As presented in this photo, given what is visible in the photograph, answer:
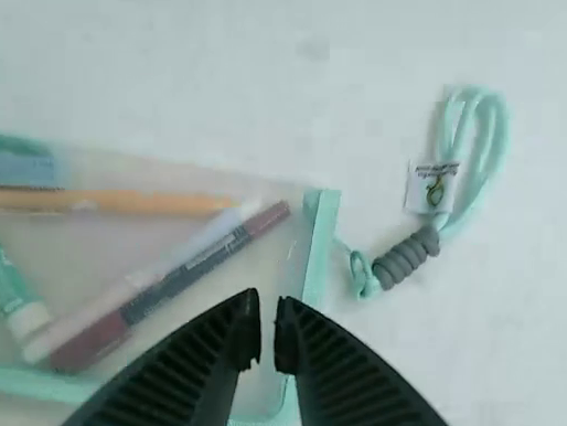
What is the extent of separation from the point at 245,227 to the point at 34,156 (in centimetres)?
12.6

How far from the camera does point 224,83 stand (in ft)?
0.95

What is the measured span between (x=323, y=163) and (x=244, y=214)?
0.05 m

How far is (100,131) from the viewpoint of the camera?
286 millimetres

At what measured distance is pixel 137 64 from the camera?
0.29 meters

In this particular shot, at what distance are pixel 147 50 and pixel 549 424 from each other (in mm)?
297

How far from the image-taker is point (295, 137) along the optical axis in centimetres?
28.3

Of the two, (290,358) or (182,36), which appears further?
(182,36)

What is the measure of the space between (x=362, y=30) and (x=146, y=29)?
0.13 metres

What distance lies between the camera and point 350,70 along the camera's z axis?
0.29 metres

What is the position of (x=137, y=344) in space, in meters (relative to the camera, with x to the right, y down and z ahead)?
(-0.077, 0.069, 0.261)

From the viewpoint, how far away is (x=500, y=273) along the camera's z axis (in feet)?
0.87

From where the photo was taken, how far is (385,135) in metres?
0.28

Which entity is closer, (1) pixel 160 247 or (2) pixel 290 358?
(2) pixel 290 358

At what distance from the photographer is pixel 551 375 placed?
0.829 ft

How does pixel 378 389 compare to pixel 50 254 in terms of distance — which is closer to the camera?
pixel 378 389

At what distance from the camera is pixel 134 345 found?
26.1 cm

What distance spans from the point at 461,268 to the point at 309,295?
8.4cm

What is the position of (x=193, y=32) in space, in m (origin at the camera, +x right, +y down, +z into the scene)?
(-0.053, -0.106, 0.297)

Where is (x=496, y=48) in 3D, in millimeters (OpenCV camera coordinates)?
(124, -96, 292)

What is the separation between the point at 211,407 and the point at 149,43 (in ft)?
0.81
